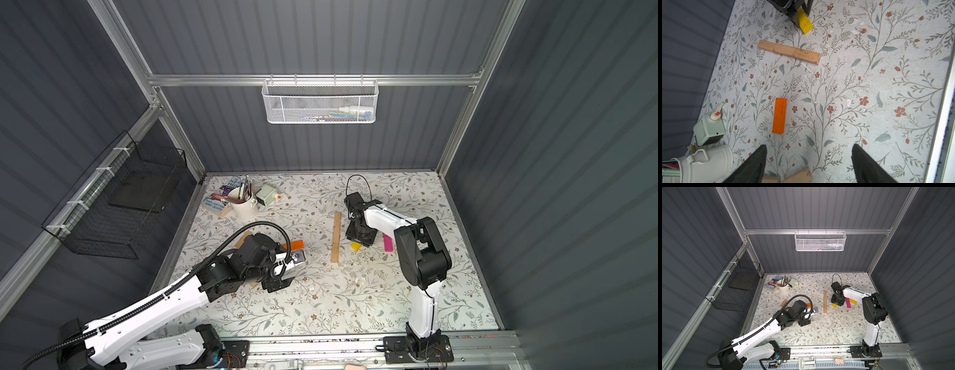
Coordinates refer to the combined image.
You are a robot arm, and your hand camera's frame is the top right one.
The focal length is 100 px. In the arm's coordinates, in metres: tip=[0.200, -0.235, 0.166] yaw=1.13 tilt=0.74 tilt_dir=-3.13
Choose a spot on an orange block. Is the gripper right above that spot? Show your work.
Orange block: at (779, 115)
Going straight down, the gripper lands at: (833, 126)
Gap right in the image ≈ -0.138 m
Gap up in the image ≈ 0.022 m
Image right, in the arm's axes = (cos(yaw), sin(yaw)) = (cos(1.13), sin(1.13)) = (0.427, 0.904)
Image up, in the arm's axes = (-sin(yaw), cos(yaw)) = (-0.904, 0.427)
Move = gap right × image right + gap up × image up = -0.138 × (0.427, 0.904) + 0.022 × (-0.904, 0.427) = (-0.079, -0.115) m
New position = tip + move = (0.200, -0.235) + (-0.079, -0.115) = (0.121, -0.350) m
Distance to move = √((-0.079)² + (-0.115)²) = 0.140 m
Lined up (within 0.02 m)? 0.140 ≥ 0.02, so no
